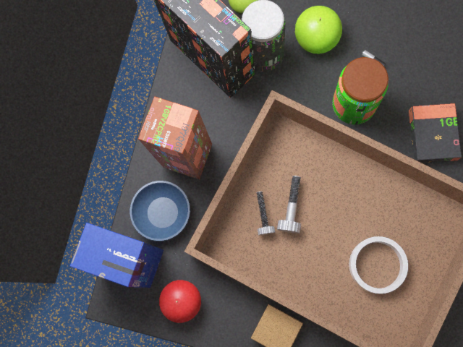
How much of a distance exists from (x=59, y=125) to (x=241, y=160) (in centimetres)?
69.2

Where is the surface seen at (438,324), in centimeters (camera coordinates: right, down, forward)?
(31.3, 22.9, 93.8)

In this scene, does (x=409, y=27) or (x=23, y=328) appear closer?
(x=409, y=27)

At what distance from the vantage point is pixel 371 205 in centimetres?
105.0

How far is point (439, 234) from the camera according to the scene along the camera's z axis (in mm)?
1034

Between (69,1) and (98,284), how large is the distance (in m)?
0.702

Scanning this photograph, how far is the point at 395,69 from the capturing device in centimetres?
109.5

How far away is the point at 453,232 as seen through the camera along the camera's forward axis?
1.033 metres

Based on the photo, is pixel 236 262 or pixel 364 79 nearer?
pixel 364 79

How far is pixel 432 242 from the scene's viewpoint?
1032 mm

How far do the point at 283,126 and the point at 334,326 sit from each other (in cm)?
35.2

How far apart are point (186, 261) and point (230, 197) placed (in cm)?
13.2

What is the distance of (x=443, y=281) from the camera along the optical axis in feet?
3.301

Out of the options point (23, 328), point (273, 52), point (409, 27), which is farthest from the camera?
point (23, 328)

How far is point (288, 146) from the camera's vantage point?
3.537 ft

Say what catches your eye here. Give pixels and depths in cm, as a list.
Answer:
- box [211,40]: 91.6 cm

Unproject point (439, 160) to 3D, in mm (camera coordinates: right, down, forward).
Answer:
(350, -23, 1046)

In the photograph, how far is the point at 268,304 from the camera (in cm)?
103.3
